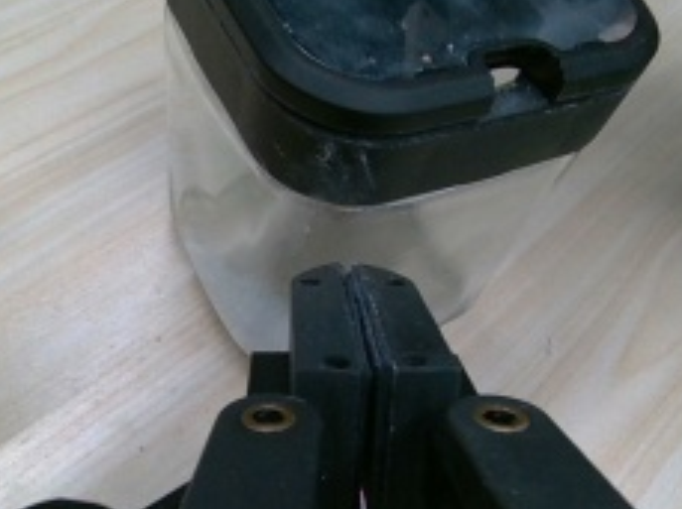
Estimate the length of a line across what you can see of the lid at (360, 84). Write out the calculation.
True size ≈ 7.3 cm
Edge pixels: (212, 84), (629, 84)
Size in the image = 629 - 212 = 417 px
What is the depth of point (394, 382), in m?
0.081
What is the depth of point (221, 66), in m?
0.112
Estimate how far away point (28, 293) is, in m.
0.163
